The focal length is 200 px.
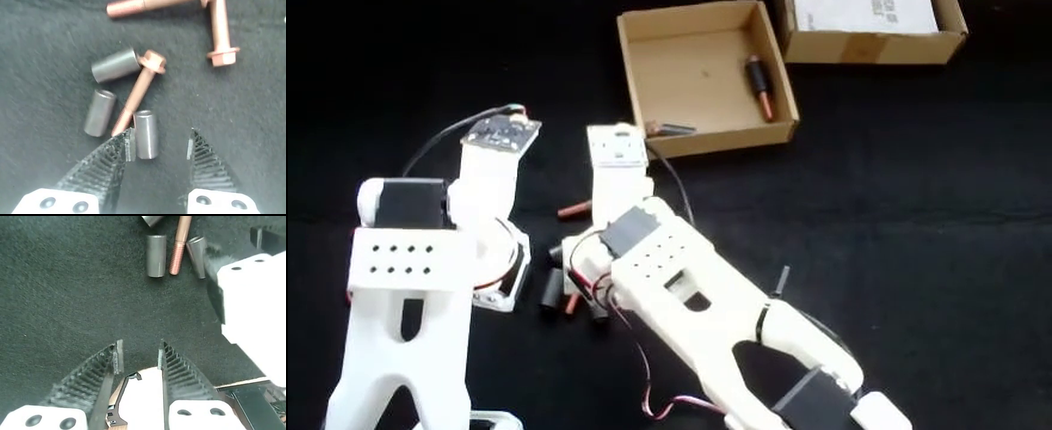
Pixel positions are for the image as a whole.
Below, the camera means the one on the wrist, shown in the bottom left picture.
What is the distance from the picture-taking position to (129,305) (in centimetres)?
20.6

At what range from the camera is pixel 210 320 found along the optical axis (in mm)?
215

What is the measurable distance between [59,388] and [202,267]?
15.5 centimetres

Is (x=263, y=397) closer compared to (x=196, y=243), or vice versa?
(x=196, y=243)

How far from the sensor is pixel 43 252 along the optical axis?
18.1 cm

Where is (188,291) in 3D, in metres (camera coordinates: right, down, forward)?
(0.049, -0.029, 0.200)

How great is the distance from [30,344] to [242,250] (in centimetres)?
23.5

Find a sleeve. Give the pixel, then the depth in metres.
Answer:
(156, 255), 0.171 metres

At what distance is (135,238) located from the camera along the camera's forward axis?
177 millimetres

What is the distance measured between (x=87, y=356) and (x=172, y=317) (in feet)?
0.350

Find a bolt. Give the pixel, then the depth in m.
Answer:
(179, 245), 0.172 m

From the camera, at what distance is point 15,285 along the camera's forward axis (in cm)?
19.6

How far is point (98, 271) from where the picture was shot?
0.190m

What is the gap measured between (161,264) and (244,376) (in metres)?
0.176

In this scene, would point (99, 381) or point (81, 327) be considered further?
point (81, 327)

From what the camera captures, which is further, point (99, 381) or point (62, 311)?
point (62, 311)

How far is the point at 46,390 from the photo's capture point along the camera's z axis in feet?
0.856

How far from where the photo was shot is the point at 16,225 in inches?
6.75

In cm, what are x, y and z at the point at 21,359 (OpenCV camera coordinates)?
(-13.6, 4.6, 23.7)
